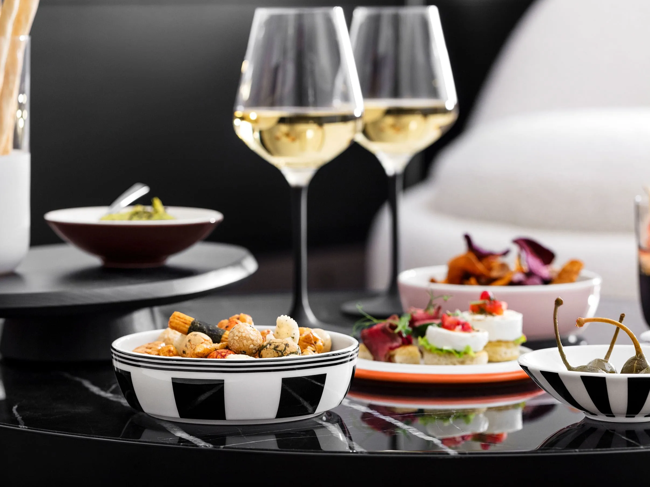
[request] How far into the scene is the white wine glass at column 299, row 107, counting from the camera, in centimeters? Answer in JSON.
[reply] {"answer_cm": 125.5}
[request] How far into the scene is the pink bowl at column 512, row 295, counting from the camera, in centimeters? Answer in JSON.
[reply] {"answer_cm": 123.2}
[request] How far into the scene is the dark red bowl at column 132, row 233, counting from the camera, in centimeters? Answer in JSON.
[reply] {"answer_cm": 124.2}
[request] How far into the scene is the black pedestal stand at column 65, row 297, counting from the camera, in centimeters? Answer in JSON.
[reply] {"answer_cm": 115.7}
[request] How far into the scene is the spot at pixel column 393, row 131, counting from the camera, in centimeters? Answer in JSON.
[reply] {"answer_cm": 142.7}
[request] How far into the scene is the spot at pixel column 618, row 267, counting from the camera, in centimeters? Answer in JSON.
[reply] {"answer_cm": 183.6}
